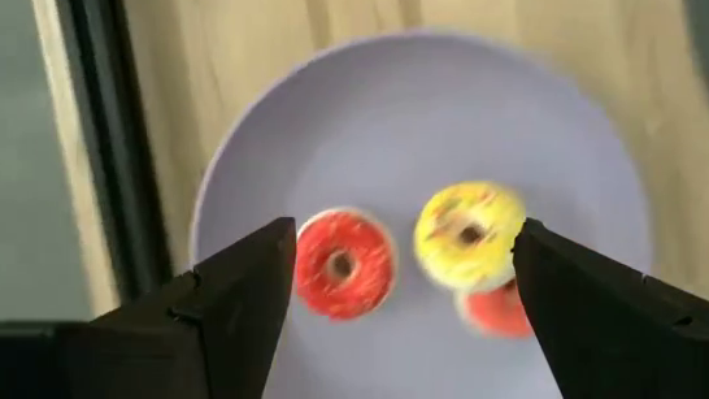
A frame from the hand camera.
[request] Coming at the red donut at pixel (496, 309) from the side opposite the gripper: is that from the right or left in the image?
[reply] right
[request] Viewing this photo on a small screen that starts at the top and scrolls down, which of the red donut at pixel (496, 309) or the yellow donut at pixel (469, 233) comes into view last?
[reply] the red donut
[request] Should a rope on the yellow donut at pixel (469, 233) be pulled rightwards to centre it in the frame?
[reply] no
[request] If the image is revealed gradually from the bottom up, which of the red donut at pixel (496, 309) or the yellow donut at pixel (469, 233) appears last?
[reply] the yellow donut
